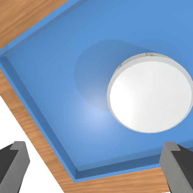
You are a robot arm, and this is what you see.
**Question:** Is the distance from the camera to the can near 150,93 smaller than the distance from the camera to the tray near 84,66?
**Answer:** yes

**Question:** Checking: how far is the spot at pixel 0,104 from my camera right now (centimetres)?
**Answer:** about 25.9 centimetres

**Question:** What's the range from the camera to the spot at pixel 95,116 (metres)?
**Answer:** about 0.225 metres

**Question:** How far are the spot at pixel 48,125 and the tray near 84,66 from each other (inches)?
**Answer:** about 4.3 inches

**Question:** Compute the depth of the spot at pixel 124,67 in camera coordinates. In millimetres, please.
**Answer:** about 160 millimetres

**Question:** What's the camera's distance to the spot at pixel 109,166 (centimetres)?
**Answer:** about 24.9 centimetres

